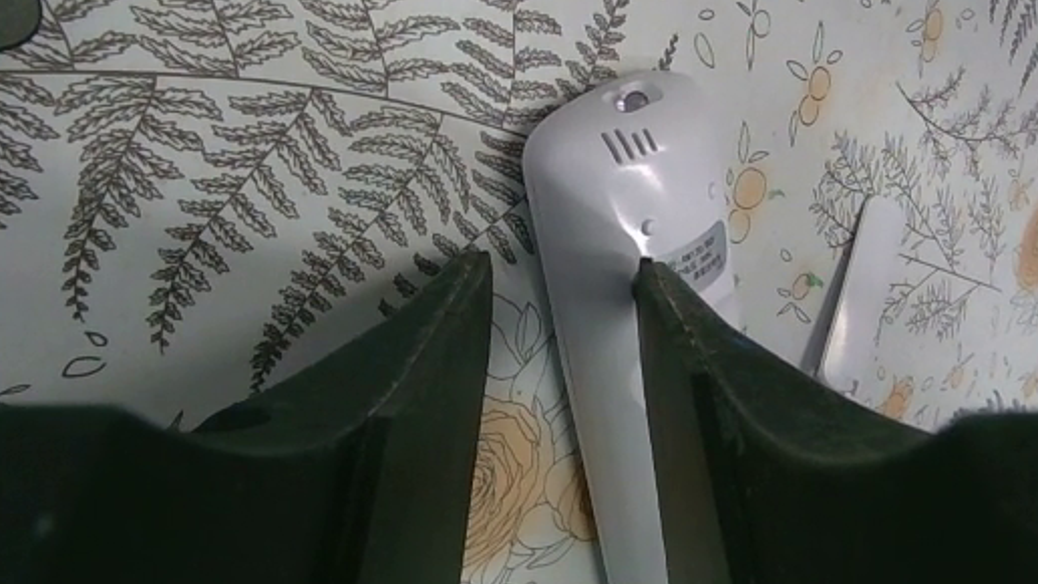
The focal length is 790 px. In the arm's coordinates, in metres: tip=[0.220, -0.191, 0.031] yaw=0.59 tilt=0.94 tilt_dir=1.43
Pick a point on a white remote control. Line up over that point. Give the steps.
White remote control: pixel (622, 166)
Spot straight below the gripper: (553, 274)
Offset right in the picture ≈ 0.008 m
Offset up in the picture ≈ 0.021 m
Picture right, in the arm's axes = (cos(yaw), sin(yaw)) = (cos(0.59), sin(0.59)) = (0.831, 0.556)
Picture up, in the arm's axes = (-sin(yaw), cos(yaw)) = (-0.556, 0.831)
Move = offset right * picture right + offset up * picture up = 0.008 * (0.831, 0.556) + 0.021 * (-0.556, 0.831) = (-0.005, 0.022) m
Target = tip + move = (0.220, -0.191) + (-0.005, 0.022) = (0.215, -0.169) m
Distance to move = sqrt((-0.005)^2 + 0.022^2) = 0.023 m
Already lined up (within 0.02 m)? 0.023 >= 0.02, so no
